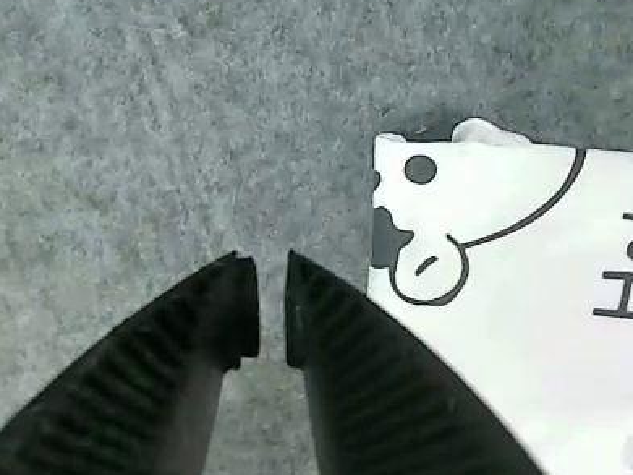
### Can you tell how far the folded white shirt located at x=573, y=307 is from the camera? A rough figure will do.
25 cm

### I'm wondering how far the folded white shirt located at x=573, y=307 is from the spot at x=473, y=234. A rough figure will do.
4 cm

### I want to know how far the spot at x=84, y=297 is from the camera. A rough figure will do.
27 cm

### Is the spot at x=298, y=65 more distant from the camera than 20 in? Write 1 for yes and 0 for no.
0

